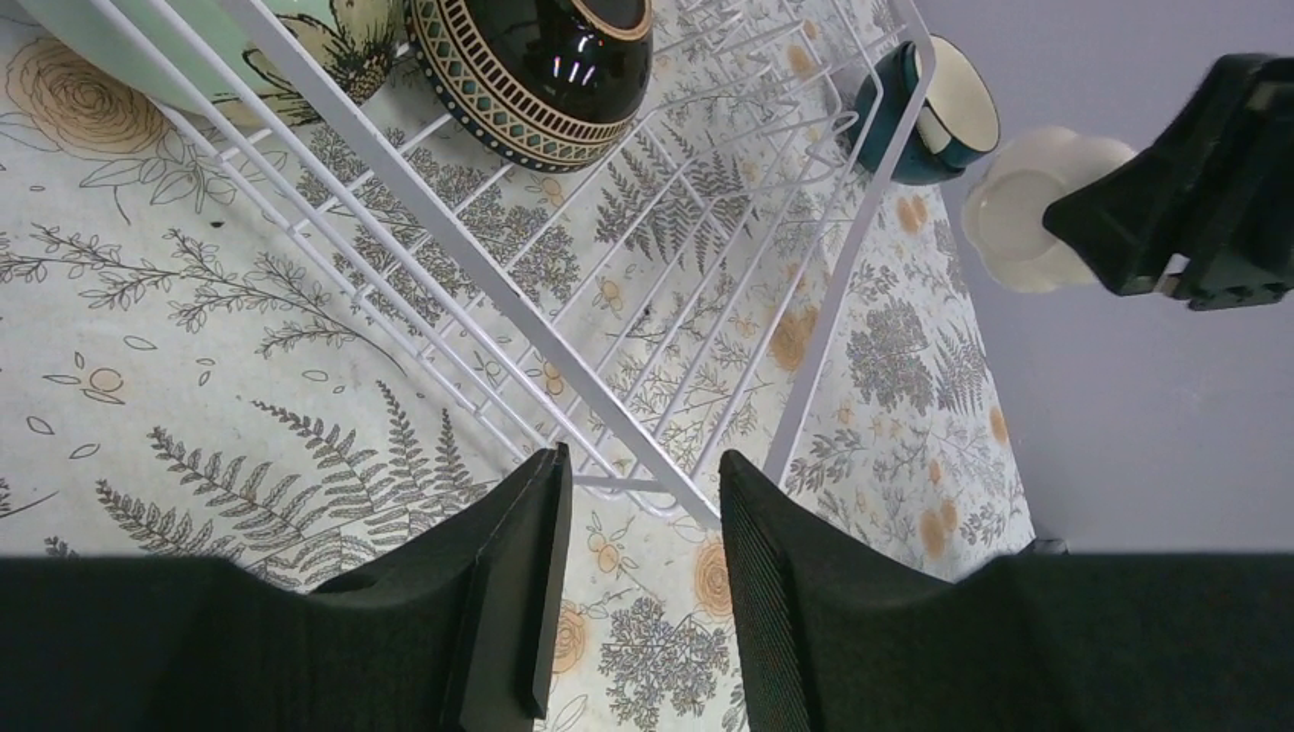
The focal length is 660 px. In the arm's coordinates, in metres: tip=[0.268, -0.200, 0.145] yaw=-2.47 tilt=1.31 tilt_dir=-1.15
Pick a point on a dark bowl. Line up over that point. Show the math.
Dark bowl: pixel (536, 67)
Spot straight below the gripper: (396, 512)
Error right in the picture: about 0.004 m
Error up in the picture: about 0.163 m
Picture right, in the arm's axes = (cos(yaw), sin(yaw)) = (cos(-2.47), sin(-2.47)) = (-0.783, -0.622)
Picture up, in the arm's axes = (-sin(yaw), cos(yaw)) = (0.622, -0.783)
Move = error right * picture right + error up * picture up = 0.004 * (-0.783, -0.622) + 0.163 * (0.622, -0.783) = (0.098, -0.130) m
Target = tip + move = (0.268, -0.200) + (0.098, -0.130) = (0.366, -0.330) m
Length of the move = sqrt(0.098^2 + (-0.130)^2) = 0.163 m
Lined up to begin with (within 0.02 m)? 0.163 >= 0.02, so no
